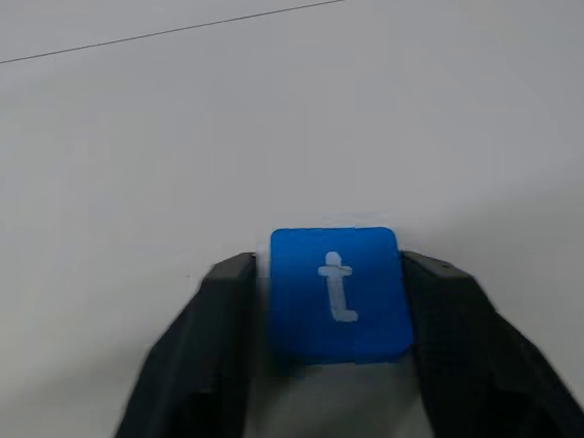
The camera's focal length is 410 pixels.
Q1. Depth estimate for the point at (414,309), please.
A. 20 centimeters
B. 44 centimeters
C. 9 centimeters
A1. C.

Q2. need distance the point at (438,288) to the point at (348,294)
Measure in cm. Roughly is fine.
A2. 2 centimeters

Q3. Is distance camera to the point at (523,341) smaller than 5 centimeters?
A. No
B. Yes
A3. A.

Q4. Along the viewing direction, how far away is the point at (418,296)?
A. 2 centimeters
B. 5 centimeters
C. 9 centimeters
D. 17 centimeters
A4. C.

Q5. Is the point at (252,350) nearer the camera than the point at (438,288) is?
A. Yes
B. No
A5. B.

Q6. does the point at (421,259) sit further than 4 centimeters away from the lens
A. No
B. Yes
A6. B.

